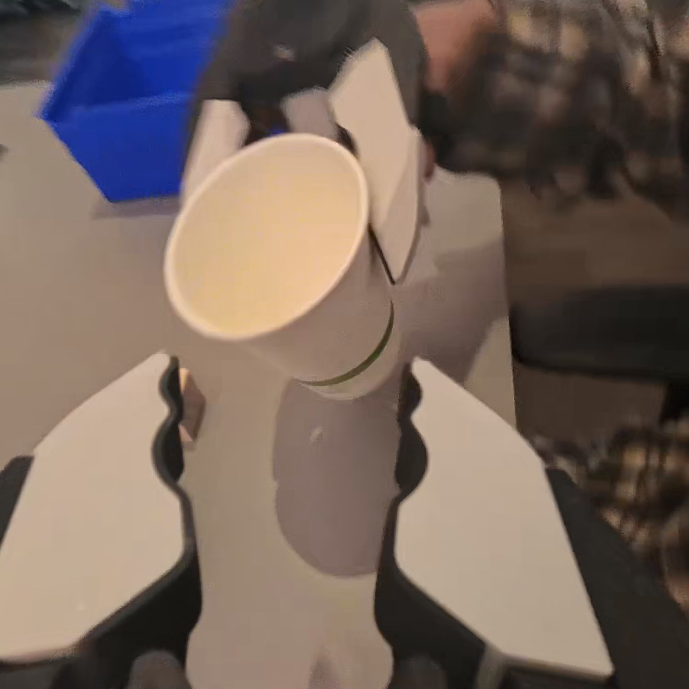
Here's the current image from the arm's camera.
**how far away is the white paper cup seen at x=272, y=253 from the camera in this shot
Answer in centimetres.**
21.9

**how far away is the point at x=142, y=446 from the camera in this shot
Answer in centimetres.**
8.7

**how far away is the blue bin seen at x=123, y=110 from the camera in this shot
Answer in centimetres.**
44.1

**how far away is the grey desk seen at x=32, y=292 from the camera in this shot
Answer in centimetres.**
46.5

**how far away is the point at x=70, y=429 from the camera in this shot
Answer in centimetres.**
9.0

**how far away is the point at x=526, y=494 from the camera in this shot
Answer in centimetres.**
8.6

